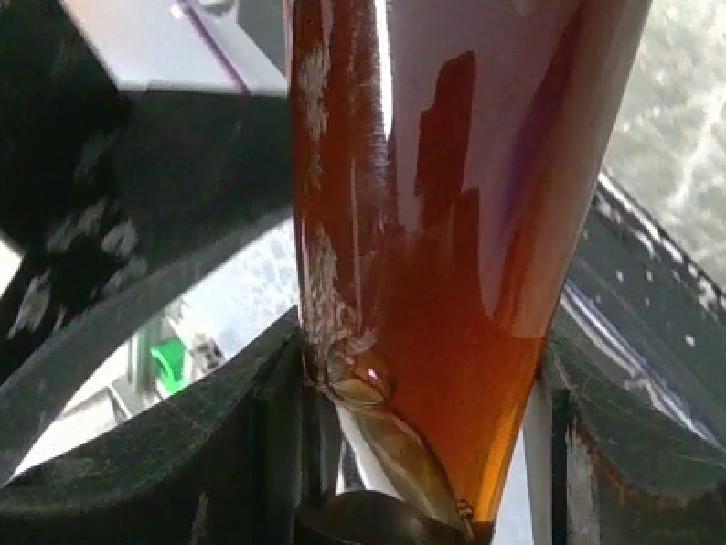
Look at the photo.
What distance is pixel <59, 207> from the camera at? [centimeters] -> About 18.9 cm.
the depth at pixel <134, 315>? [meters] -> Pixel <134, 315> sits about 0.182 m away.
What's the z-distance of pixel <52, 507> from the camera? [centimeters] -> 5.8 cm.
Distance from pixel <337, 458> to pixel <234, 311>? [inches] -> It comes to 24.4 in.
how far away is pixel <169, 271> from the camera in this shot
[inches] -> Pixel <169, 271> sits about 6.9 in away.
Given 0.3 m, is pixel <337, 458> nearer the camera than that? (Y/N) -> Y
